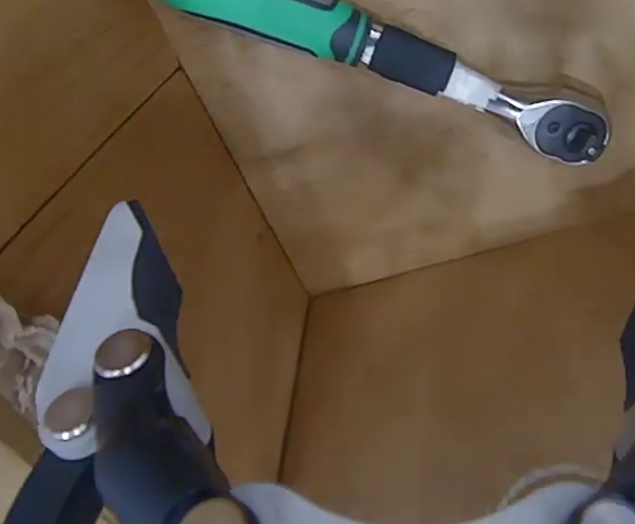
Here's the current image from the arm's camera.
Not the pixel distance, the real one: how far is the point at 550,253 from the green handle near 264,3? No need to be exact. 19 cm
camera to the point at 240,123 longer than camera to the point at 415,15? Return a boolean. True
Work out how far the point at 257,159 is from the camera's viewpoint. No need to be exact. 27 cm
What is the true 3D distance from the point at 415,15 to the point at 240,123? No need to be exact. 10 cm
